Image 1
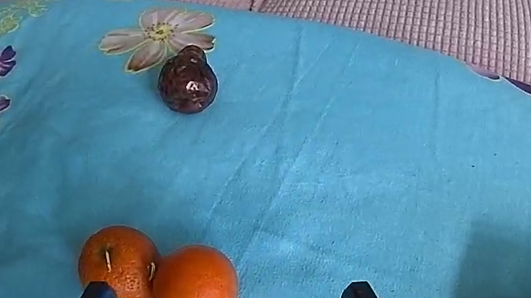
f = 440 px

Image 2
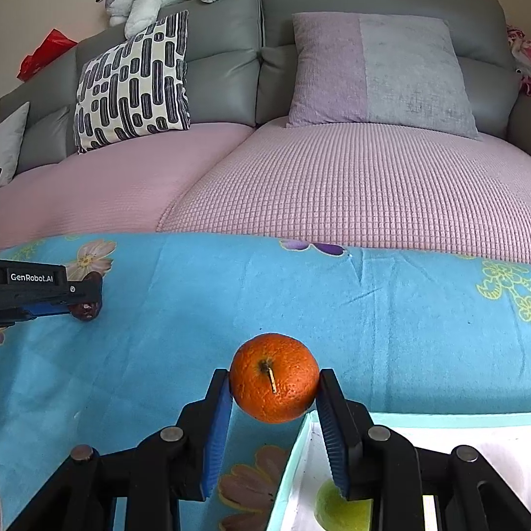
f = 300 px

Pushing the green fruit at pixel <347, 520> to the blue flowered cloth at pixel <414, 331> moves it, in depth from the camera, farther
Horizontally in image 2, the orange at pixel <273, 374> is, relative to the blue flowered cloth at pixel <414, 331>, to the left.
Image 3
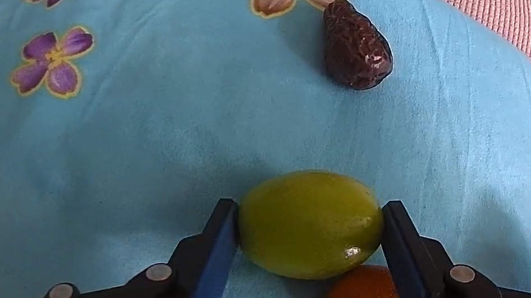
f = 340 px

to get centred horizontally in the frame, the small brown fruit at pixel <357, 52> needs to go left.
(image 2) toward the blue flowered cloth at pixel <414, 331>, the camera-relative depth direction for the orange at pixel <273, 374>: farther
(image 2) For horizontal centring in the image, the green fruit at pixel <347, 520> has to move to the left.
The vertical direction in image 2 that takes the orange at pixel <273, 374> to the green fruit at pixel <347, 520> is down.
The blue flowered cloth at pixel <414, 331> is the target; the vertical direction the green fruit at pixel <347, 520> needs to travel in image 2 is up.
